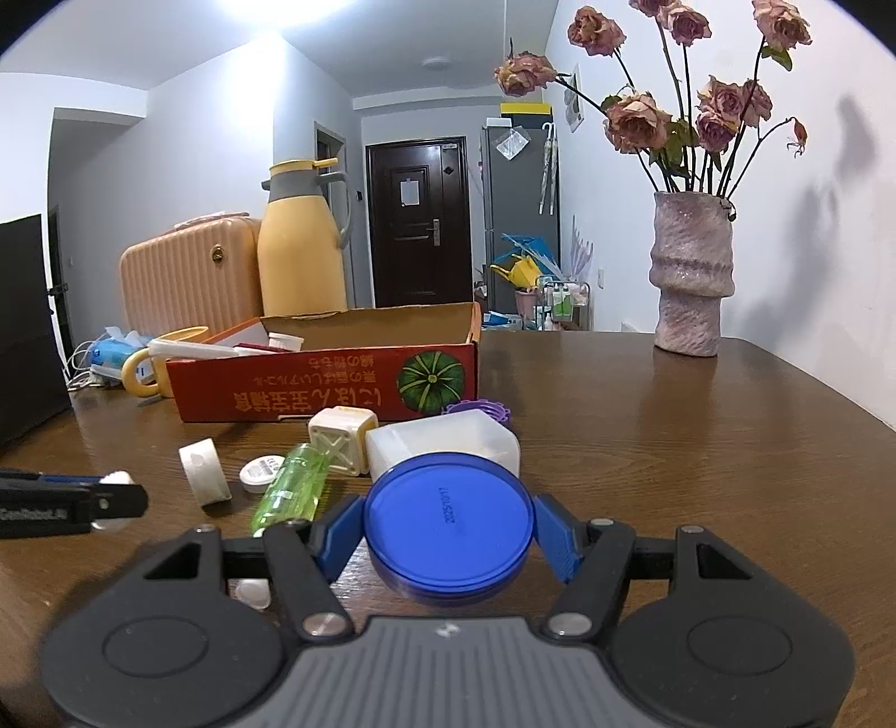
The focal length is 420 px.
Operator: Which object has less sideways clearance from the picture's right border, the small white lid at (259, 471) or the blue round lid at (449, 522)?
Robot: the blue round lid
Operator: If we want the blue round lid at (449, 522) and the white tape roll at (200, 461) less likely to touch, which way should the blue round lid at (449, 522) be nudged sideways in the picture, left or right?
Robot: right
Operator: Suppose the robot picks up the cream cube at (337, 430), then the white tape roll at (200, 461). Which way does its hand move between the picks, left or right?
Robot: left
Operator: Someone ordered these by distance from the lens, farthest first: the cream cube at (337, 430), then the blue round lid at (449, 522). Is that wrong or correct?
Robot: correct
